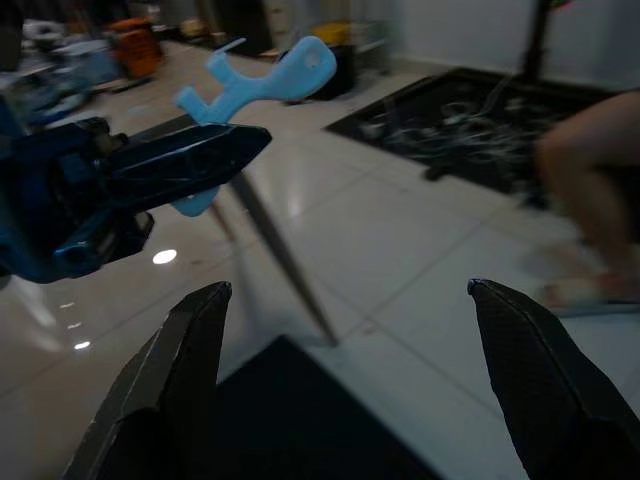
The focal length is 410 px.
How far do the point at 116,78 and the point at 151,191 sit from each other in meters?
0.789

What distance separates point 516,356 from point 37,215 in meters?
0.173

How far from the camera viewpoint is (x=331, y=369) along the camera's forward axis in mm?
923

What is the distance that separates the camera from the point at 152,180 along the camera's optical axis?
0.175 m

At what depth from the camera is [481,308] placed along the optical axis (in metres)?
0.104

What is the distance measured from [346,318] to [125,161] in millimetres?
890

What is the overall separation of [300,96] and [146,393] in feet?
0.508

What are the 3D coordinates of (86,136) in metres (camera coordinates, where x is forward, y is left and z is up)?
(0.154, 0.088, 0.036)

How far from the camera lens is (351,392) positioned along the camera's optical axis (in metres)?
0.876

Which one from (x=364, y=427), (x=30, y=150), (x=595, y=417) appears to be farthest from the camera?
(x=364, y=427)

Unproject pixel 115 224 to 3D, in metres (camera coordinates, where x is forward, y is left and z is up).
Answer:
(0.178, 0.089, 0.003)

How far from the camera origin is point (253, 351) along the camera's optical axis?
100.5 centimetres

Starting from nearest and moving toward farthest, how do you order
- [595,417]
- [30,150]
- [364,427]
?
[595,417] → [30,150] → [364,427]

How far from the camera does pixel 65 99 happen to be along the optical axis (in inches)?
28.54

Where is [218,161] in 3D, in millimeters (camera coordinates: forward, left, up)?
(181, 45, 31)

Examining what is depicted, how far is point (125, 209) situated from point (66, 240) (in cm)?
2.6

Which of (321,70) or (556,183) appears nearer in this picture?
(321,70)

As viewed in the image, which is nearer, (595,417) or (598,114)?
(595,417)

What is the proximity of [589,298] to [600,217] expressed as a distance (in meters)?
0.178

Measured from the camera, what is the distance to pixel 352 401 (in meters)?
0.863

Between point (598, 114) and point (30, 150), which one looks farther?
point (598, 114)

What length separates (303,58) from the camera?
0.183m

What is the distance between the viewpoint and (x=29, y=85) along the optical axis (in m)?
0.747
